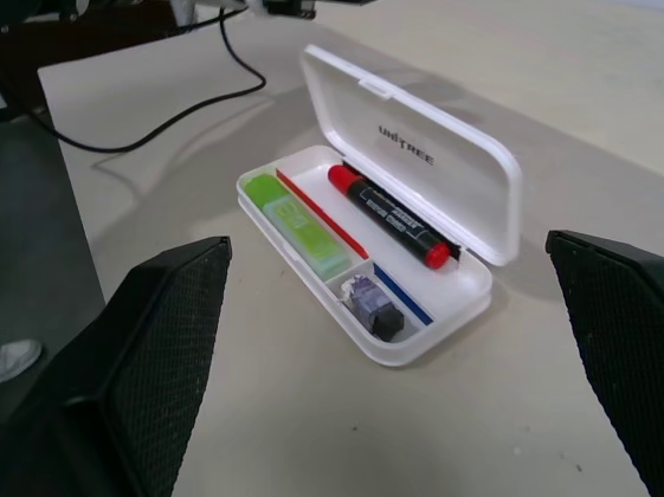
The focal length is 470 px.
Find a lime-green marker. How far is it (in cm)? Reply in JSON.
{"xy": [321, 251], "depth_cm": 31.0}
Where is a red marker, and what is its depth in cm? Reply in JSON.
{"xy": [392, 215], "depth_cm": 31.8}
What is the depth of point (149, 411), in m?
0.063
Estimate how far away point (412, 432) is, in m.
0.219
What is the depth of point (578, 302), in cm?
8.9
